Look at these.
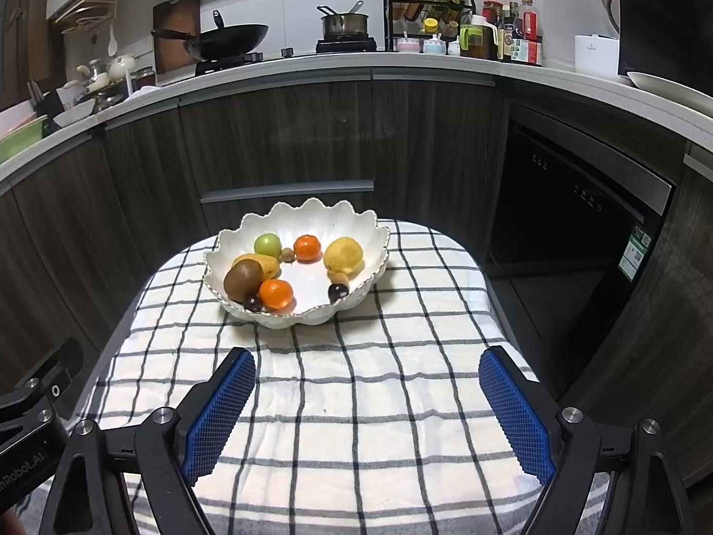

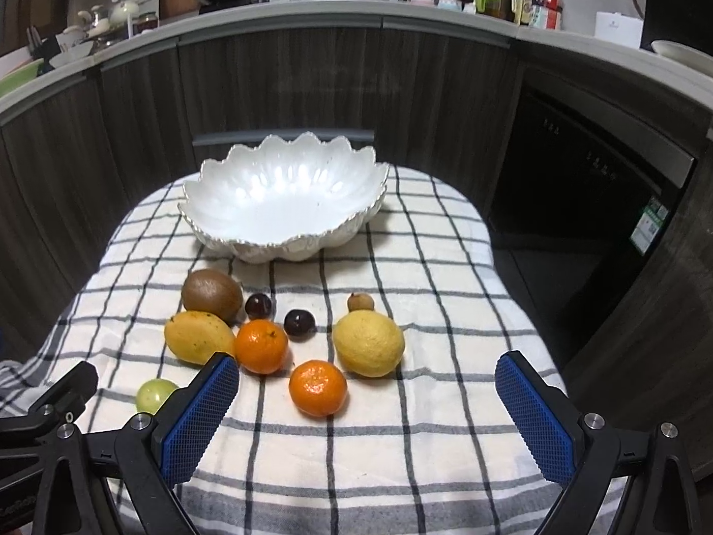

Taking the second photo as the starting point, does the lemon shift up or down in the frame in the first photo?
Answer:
up
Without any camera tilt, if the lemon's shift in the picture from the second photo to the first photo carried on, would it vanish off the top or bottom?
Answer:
top
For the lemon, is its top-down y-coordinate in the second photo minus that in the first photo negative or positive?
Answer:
positive
